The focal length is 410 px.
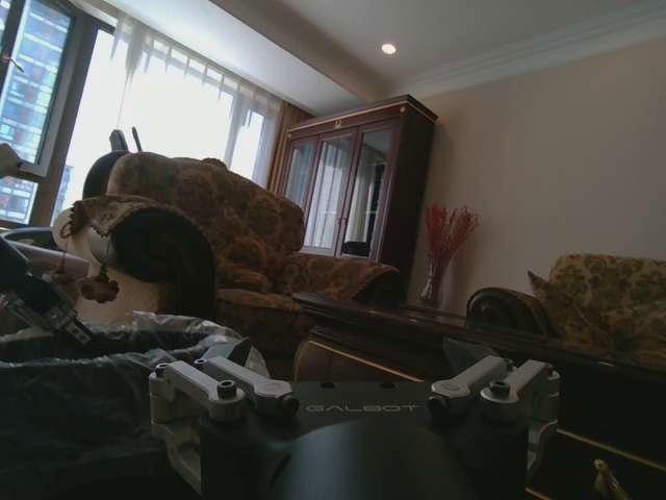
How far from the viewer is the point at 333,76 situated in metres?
3.685

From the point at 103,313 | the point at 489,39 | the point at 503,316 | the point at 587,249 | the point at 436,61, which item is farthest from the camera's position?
the point at 436,61

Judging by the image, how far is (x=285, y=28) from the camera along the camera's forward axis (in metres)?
3.304

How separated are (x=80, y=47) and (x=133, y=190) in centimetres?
249.3

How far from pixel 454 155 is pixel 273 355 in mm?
2500

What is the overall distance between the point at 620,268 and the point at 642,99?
3.634 ft

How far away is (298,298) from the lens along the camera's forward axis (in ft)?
3.047

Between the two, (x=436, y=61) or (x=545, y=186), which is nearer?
(x=545, y=186)

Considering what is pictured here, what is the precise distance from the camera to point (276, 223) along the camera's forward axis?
6.975 ft

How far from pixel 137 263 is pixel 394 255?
234.4cm

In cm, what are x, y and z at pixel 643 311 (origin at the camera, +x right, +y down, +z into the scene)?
(141.6, 26.5, 180.8)

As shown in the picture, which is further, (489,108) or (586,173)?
(489,108)

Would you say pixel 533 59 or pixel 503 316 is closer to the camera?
pixel 503 316

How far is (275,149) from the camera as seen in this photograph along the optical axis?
432.7cm

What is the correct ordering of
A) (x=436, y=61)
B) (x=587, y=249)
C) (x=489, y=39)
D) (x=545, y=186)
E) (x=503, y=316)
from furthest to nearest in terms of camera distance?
(x=436, y=61) > (x=489, y=39) > (x=545, y=186) > (x=587, y=249) > (x=503, y=316)

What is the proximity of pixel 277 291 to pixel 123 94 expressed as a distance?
2489mm

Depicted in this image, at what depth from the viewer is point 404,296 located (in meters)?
1.877

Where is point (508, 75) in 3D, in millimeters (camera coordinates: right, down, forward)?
(1361, -1342, 3051)

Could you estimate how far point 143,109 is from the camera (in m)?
3.468

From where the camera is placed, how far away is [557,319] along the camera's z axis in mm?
1761

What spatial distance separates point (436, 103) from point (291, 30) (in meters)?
1.360

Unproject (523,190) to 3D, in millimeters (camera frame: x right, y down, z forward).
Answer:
(1354, -436, 2803)

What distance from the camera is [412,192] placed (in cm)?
330.2
